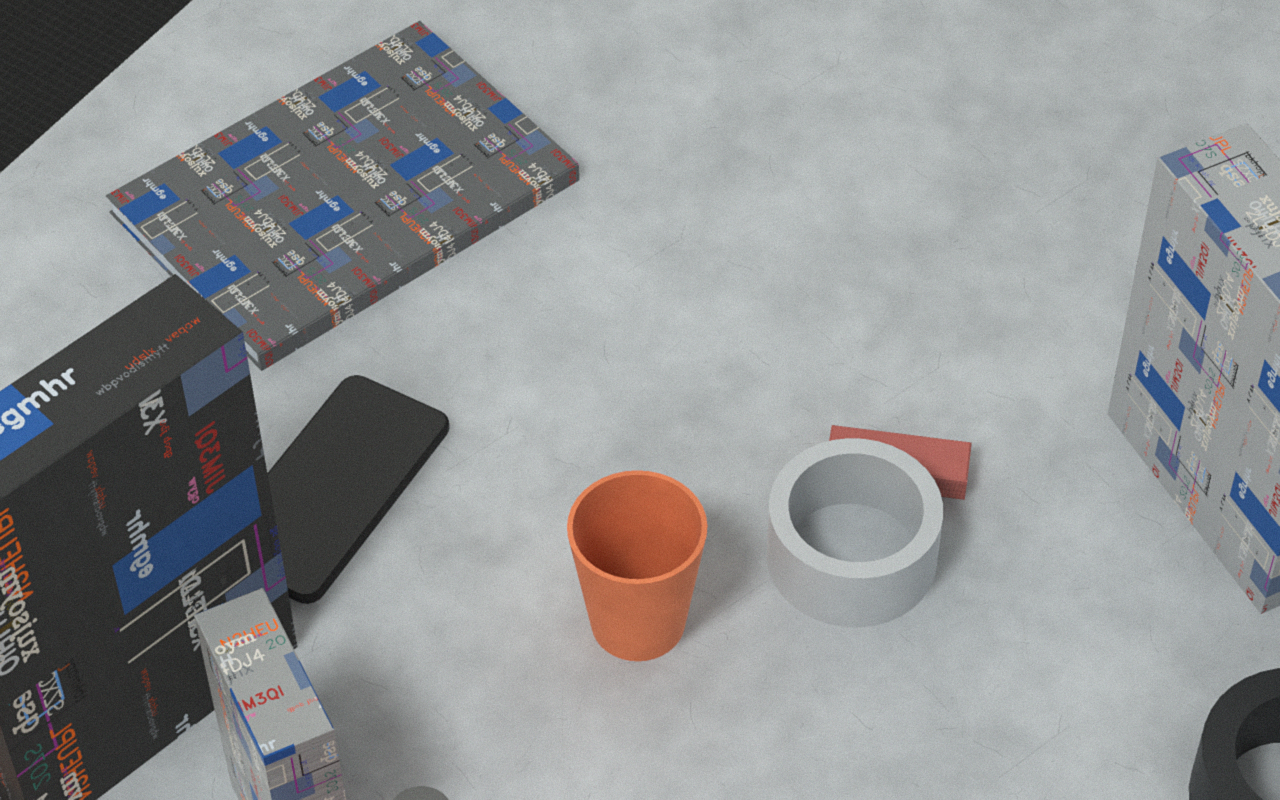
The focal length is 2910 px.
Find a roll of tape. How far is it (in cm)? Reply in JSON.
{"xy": [860, 484], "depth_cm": 167.5}
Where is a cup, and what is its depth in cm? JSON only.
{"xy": [637, 545], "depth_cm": 162.8}
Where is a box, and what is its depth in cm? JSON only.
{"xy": [266, 706], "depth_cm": 141.2}
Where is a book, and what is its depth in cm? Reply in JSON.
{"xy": [343, 191], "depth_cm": 182.4}
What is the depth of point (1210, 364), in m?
1.586
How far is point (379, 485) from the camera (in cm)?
169.0
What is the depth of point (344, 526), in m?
1.671
